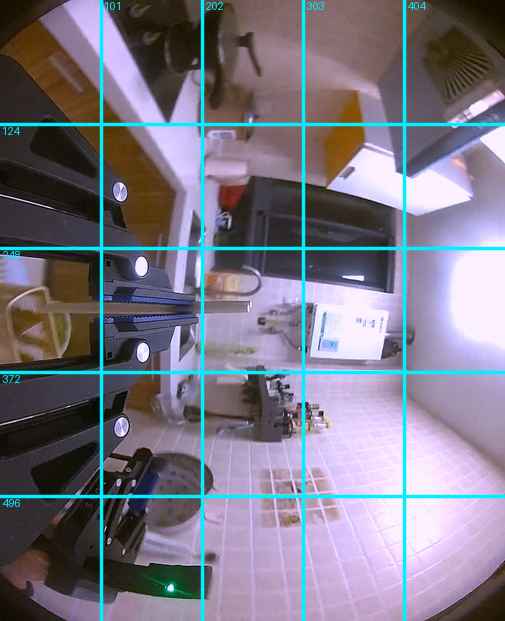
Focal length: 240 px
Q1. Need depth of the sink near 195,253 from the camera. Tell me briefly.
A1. 1.29 m from the camera.

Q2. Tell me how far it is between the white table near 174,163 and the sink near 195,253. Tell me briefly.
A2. Around 0.63 m.

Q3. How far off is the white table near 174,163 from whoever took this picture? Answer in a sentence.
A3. The camera is 0.68 m from the white table near 174,163.

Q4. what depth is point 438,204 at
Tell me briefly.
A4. Looks like 0.95 m.

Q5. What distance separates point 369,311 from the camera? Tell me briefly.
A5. About 1.43 m from the camera.

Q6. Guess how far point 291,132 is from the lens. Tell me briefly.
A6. Roughly 1.13 m.

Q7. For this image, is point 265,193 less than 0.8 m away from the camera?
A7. no

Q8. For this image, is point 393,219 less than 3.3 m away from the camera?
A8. yes

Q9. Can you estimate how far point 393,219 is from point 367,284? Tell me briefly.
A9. roughly 0.60 m

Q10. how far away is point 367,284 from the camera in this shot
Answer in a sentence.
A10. Point 367,284 sits about 1.58 m away.

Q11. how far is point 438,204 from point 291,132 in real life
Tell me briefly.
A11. Estimated: 0.98 m.

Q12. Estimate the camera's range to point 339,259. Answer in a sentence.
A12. Its depth is about 1.59 m.

